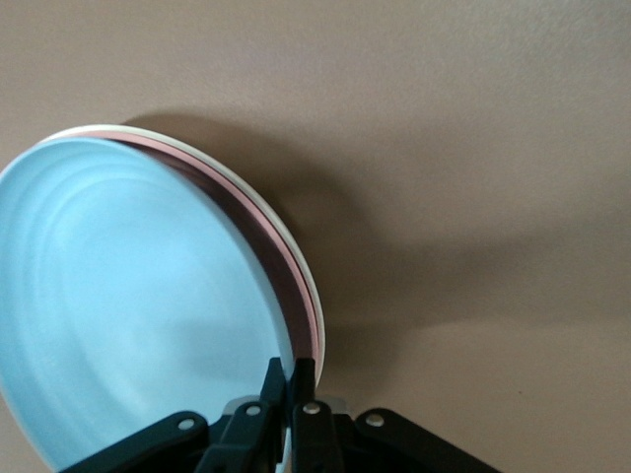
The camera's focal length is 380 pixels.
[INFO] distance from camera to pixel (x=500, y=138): 15 cm
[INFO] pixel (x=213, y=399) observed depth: 20 cm
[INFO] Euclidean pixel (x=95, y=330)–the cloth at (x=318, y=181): cloth not visible
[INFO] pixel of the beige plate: (x=236, y=182)
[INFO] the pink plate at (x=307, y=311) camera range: 17 cm
